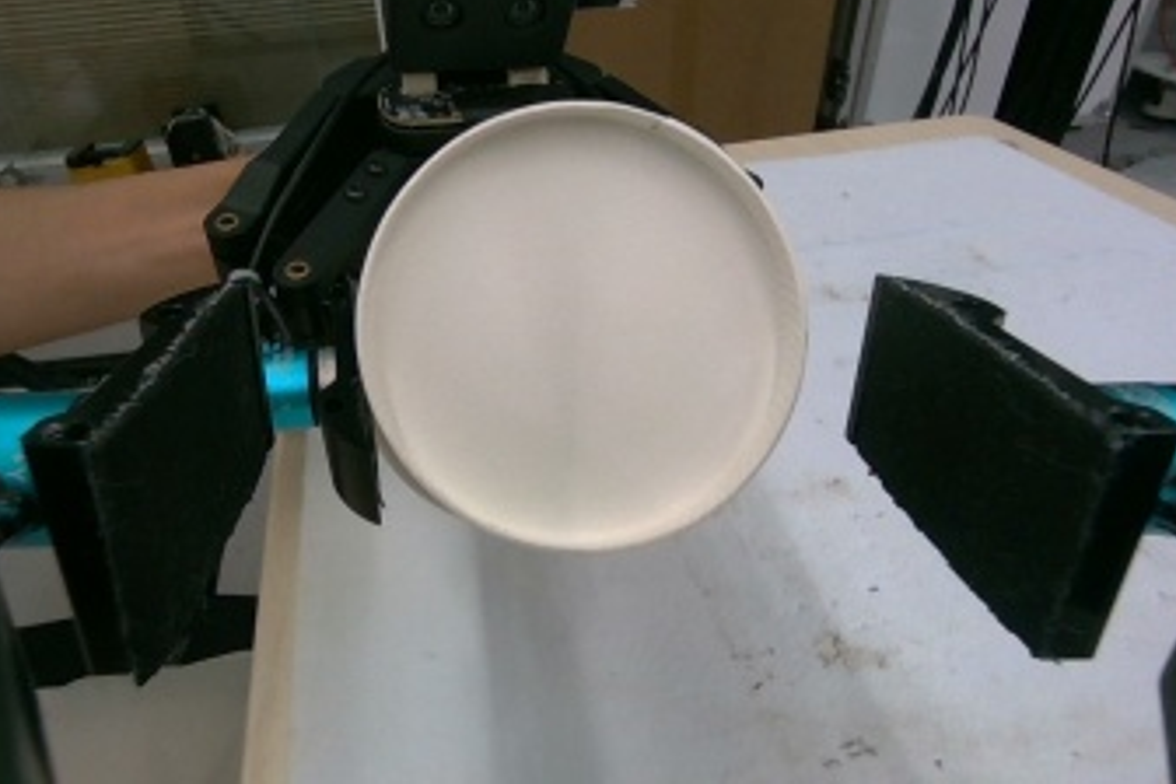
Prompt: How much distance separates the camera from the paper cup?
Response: 4.0 inches

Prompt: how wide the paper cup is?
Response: 2.4 inches

